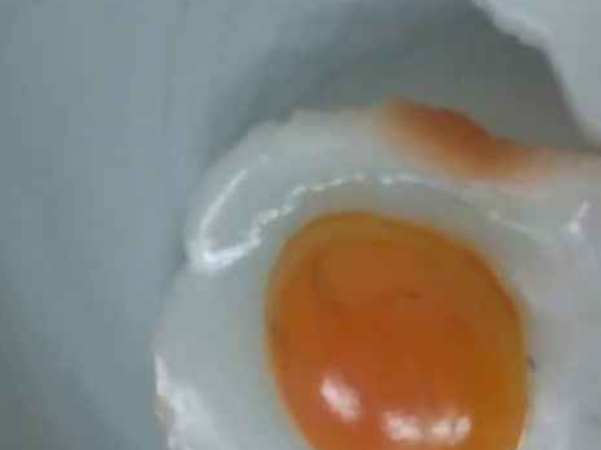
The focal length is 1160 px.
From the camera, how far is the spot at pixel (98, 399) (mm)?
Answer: 164
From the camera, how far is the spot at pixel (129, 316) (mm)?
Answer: 160
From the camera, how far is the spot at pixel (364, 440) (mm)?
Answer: 129
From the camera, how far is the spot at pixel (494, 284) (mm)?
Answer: 124
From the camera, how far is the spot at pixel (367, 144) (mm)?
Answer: 129
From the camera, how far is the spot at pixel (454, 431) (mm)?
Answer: 125
